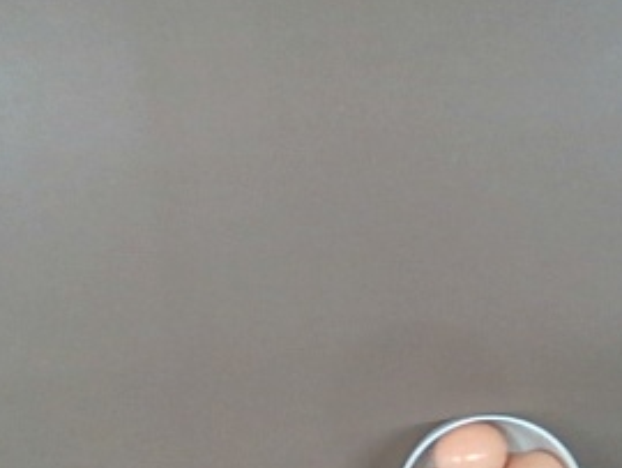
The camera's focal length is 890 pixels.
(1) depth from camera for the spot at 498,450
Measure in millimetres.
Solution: 545
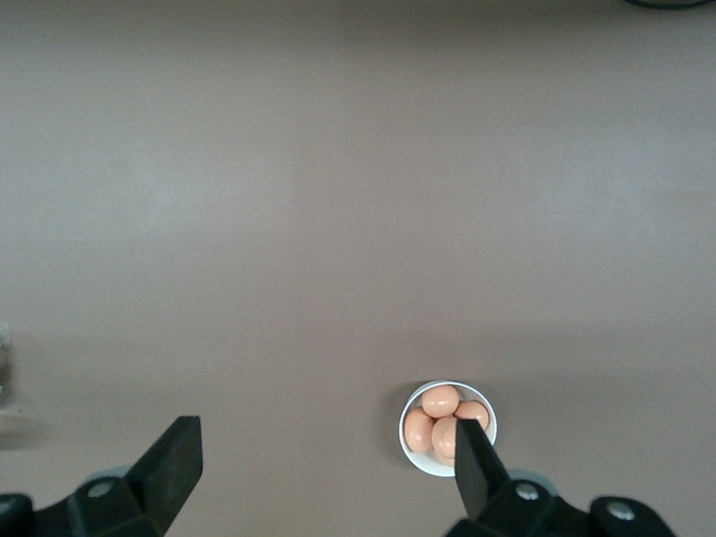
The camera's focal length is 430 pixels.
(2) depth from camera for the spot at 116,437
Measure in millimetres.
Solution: 570
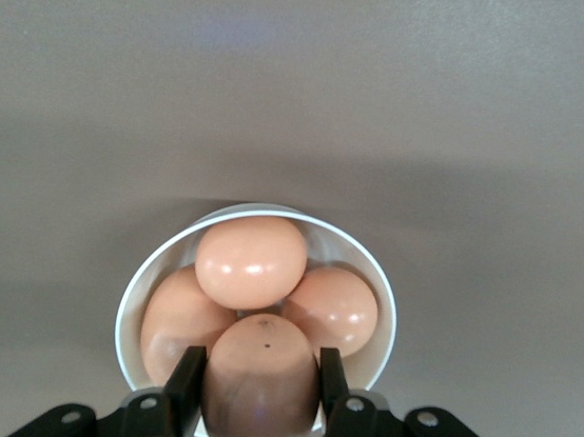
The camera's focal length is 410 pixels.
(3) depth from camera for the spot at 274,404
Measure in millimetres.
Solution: 121
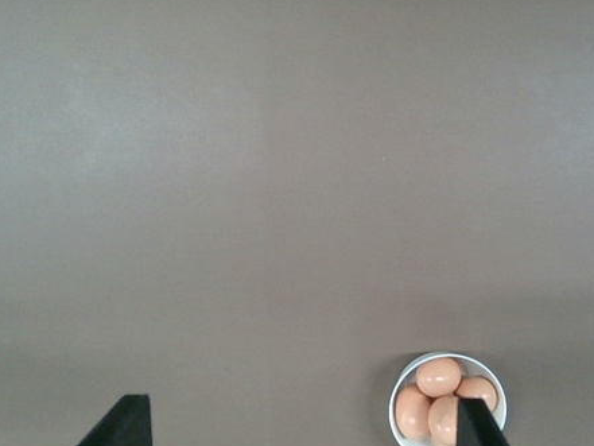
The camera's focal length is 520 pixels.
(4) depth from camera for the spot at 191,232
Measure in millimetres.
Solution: 567
